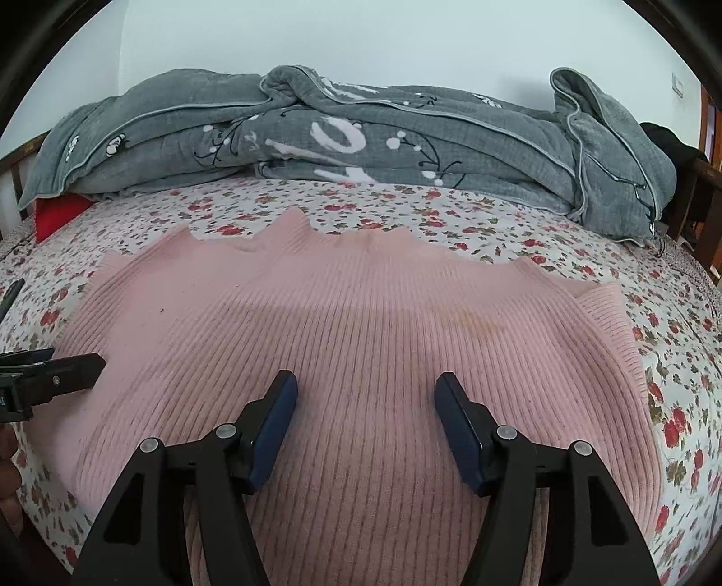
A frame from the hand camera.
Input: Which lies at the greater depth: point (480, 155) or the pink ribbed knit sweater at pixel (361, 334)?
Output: Farther: point (480, 155)
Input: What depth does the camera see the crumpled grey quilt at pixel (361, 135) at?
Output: 395 mm.
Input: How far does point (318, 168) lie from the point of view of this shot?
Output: I'd estimate 424 mm.
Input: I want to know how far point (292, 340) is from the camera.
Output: Point (292, 340) sits about 127 mm away.
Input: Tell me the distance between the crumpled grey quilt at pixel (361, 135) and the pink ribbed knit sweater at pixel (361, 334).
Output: My estimate is 395 mm.
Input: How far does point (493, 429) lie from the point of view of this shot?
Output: That's 70 mm.
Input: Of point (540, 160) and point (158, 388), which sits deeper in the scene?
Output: The more distant is point (540, 160).
